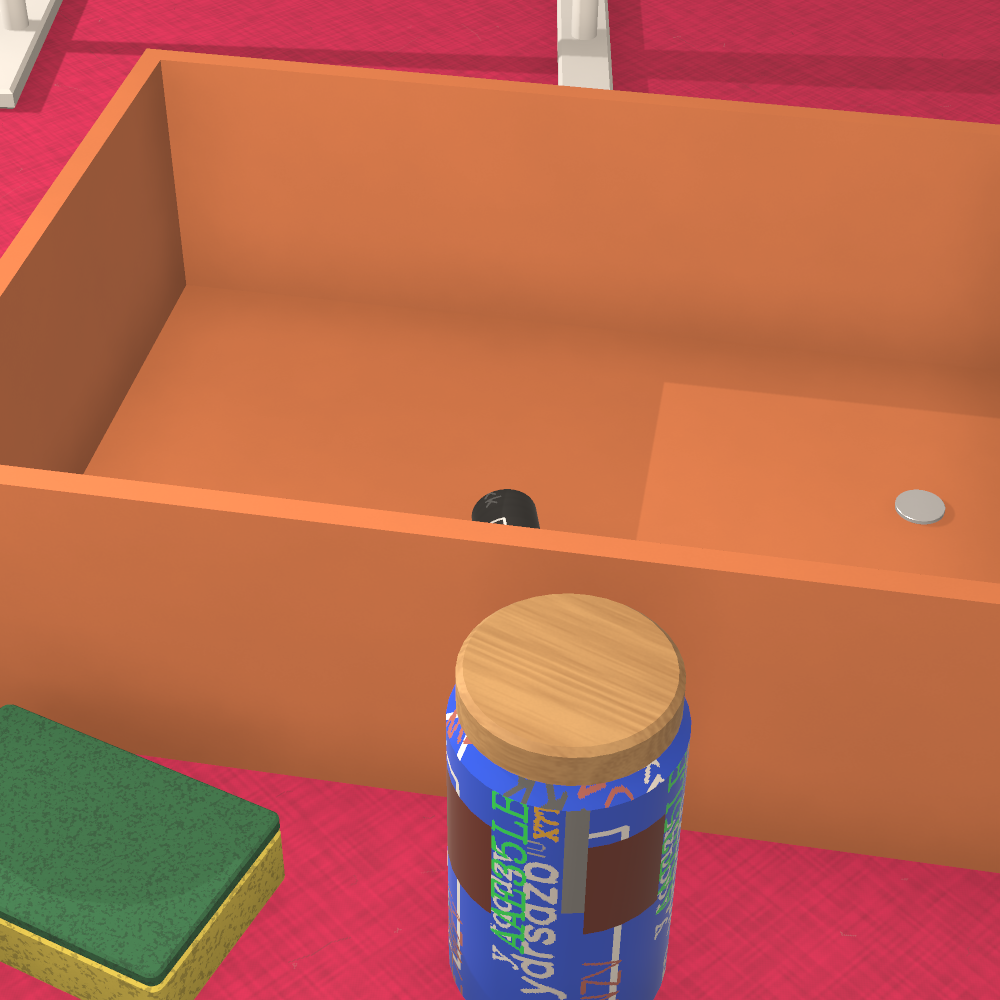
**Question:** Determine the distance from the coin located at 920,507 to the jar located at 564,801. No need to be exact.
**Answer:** 319 mm

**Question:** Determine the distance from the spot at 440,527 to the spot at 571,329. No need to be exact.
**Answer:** 306 mm

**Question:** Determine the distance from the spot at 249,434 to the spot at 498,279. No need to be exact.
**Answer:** 141 mm

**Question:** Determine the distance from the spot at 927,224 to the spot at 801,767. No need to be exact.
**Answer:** 295 mm

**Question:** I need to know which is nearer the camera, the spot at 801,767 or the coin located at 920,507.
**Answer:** the spot at 801,767

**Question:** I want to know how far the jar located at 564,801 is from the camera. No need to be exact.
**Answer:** 507 mm

